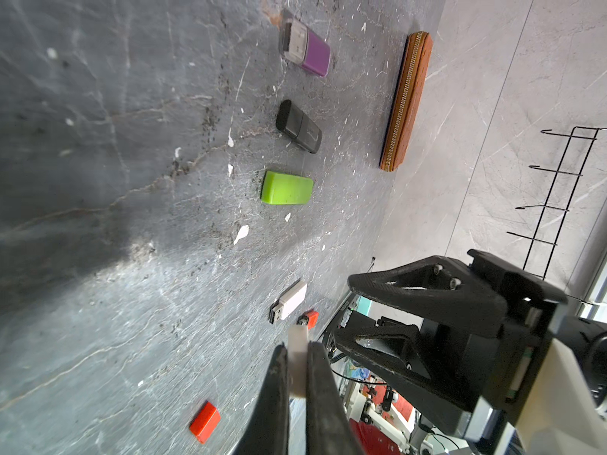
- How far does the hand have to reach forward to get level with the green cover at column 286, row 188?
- 3.5 in
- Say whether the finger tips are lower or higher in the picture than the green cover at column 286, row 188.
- lower
